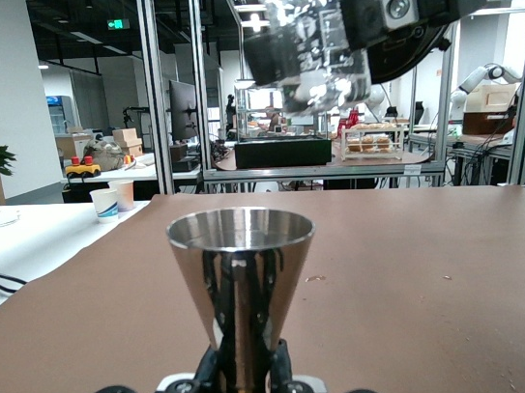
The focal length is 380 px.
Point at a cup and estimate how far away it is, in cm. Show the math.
Pixel: (124, 186)
Edge pixels: (120, 180), (121, 210)
Apparent size = sqrt((121 - 120)^2 + (210 - 180)^2) = 30 px
Actual size: about 9.2 cm
Depth = focal length * actual size / apparent size = 380 * 9.2 / 30 = 116.5 cm
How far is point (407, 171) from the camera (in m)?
1.832
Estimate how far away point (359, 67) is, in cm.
25.9
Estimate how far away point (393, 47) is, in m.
0.273
